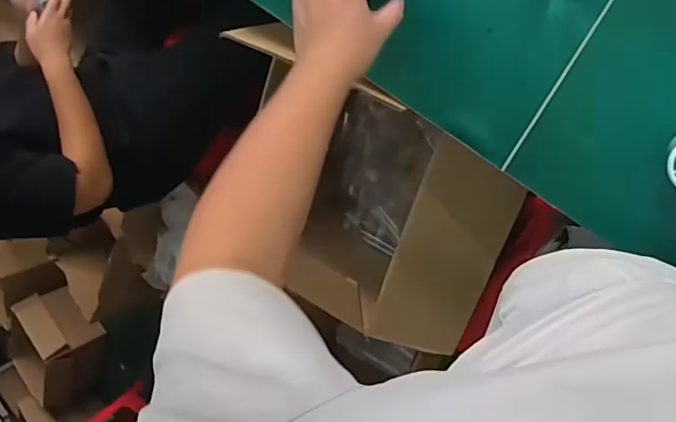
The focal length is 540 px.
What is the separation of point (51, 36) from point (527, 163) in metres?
0.929

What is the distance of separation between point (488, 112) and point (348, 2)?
0.725 ft

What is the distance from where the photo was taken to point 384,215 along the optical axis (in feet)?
4.305

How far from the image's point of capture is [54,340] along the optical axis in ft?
8.611

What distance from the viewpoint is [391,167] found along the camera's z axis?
52.00 inches

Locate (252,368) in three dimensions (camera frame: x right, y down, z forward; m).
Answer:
(-0.047, 0.081, 0.271)

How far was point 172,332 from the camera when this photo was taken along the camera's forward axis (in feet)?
1.069

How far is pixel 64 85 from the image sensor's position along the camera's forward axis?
0.959 metres

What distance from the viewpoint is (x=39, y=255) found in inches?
86.58

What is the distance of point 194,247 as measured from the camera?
403mm

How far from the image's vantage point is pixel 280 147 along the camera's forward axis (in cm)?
43.5

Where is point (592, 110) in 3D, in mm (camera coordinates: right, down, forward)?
(280, -114, 547)

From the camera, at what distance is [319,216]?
4.713ft

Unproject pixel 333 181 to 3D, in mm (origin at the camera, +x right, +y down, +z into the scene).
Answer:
(-11, -75, 1405)
